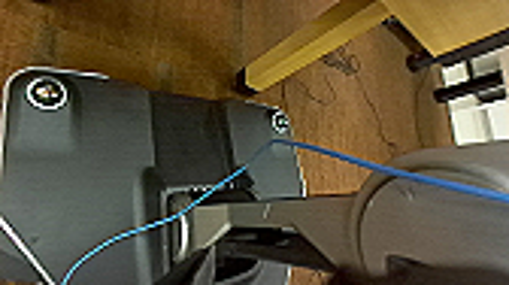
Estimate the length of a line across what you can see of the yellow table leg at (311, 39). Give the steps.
Actual size ≈ 9.7 cm
Endpoints: (304, 26), (320, 54)
Size in pixels = √((320 - 304)² + (54 - 26)²) = 32 px
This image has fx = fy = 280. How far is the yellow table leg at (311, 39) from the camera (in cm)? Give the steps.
Distance from the camera = focal length · actual size / size in pixels = 280 · 9.7 / 32 = 84.9 cm
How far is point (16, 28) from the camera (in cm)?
67.2
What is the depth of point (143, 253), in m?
0.457
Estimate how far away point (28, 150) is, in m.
0.422
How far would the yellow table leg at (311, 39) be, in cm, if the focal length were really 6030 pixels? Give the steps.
Distance from the camera = focal length · actual size / size in pixels = 6030 · 9.7 / 32 = 1827.8 cm
